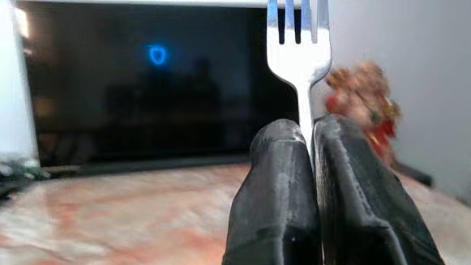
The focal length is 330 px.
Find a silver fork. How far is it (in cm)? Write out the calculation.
Position in the image: (301, 64)
Endpoints: (268, 55), (330, 52)
Size in pixels = sqrt((330 - 268)**2 + (55 - 52)**2) = 62 px
Physical size ~ 2.3 cm
Depth = focal length * physical size / size in pixels = 330 * 2.3 / 62 = 12.2 cm
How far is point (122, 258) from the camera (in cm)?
44.9
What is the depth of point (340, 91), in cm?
129.1
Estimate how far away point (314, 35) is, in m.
0.12
